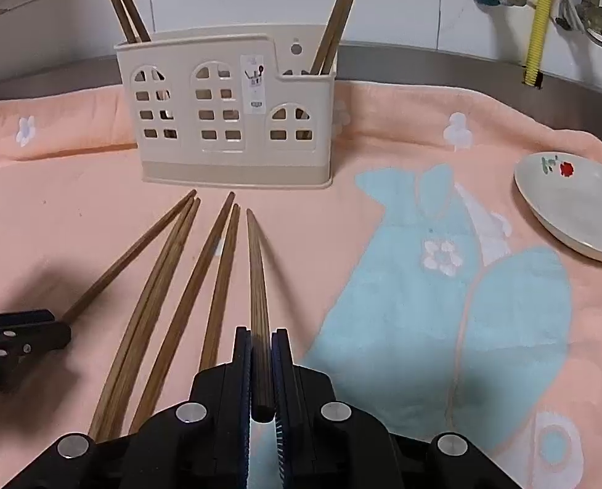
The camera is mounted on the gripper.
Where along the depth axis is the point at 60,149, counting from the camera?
approximately 40.9 cm
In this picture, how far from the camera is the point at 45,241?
approximately 28.1 cm
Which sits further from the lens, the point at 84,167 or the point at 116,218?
the point at 84,167
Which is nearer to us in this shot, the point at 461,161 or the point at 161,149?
the point at 161,149
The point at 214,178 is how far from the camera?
approximately 34.5 cm
